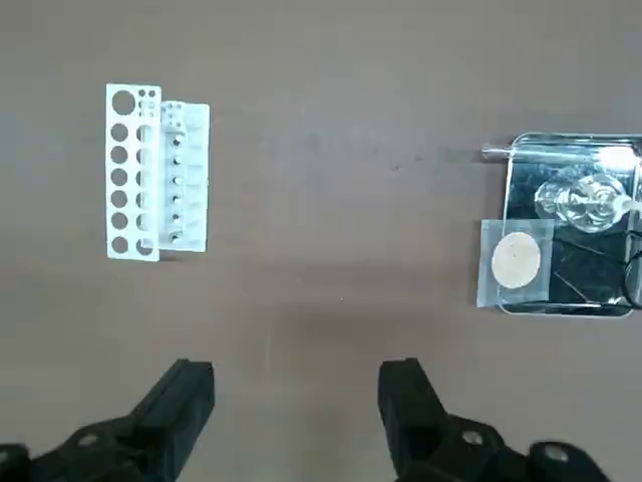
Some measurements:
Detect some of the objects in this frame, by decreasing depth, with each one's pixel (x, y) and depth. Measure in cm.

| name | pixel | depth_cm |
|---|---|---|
| clear tray | [582, 281] | 57.9 |
| white round disc | [516, 259] | 56.0 |
| clear plastic bag | [516, 255] | 55.9 |
| white plastic test tube rack | [156, 151] | 48.9 |

